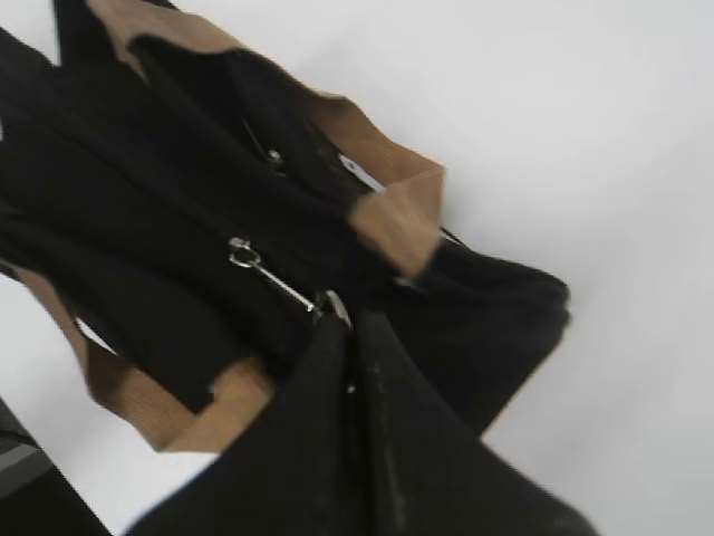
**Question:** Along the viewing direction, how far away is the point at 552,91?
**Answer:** approximately 13.6 in

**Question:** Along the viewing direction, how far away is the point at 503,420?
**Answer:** approximately 12.2 in

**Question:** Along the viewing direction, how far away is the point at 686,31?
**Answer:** approximately 13.4 in

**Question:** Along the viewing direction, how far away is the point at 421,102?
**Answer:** approximately 14.1 in

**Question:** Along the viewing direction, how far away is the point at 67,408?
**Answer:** approximately 13.7 in

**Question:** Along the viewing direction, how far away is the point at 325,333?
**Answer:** approximately 4.2 in

